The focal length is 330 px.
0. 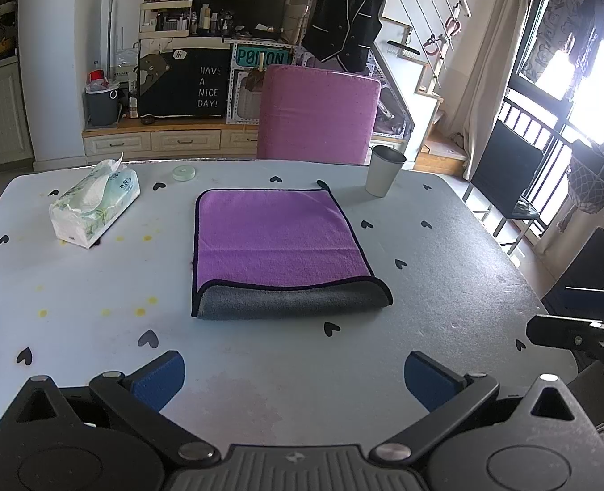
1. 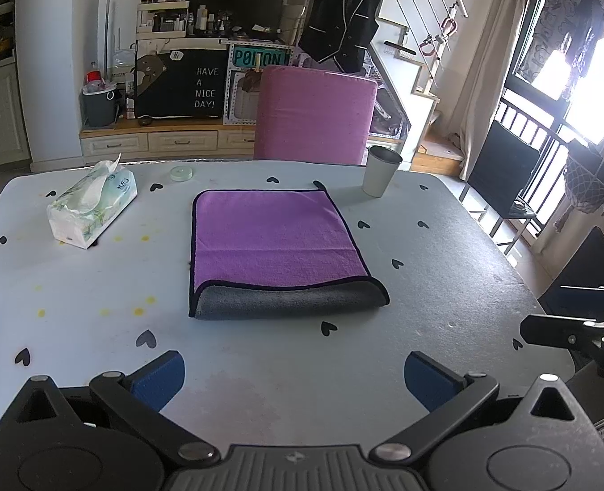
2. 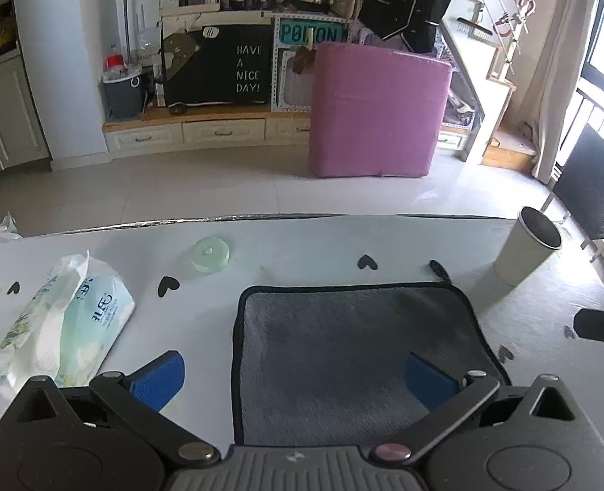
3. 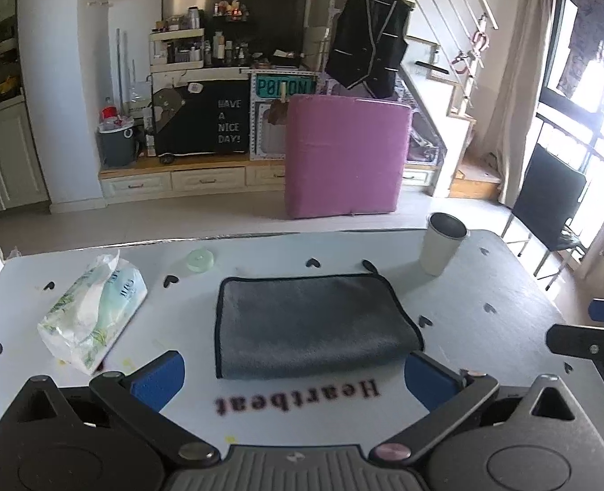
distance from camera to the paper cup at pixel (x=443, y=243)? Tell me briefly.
Maybe 564 mm.
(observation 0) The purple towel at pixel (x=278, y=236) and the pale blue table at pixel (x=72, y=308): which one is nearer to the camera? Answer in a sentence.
That's the pale blue table.
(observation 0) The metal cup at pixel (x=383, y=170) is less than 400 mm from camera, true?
no
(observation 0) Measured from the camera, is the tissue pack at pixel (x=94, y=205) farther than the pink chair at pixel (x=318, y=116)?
no
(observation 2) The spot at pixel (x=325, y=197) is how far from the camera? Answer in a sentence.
The camera is 1722 mm from the spot at pixel (x=325, y=197).
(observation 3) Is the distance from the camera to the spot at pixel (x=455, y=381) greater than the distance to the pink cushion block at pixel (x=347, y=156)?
no
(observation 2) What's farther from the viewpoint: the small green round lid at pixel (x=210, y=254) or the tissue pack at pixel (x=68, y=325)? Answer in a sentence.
The small green round lid, it's more distant.
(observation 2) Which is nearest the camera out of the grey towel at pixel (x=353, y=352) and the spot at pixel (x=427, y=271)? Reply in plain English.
The grey towel at pixel (x=353, y=352), by the look of it.
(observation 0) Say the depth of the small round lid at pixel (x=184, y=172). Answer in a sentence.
That's 680 mm.
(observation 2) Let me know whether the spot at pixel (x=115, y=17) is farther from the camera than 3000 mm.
no
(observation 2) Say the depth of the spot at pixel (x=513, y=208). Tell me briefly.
1934 mm.
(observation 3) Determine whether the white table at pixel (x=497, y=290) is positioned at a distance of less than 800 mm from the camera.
yes
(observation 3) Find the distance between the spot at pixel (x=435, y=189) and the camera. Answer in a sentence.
It's about 2485 mm away.
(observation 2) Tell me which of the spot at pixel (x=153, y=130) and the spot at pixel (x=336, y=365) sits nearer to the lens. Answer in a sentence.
The closer one is the spot at pixel (x=336, y=365).
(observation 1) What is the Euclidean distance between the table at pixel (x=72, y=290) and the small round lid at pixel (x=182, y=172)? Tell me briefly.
roughly 356 mm
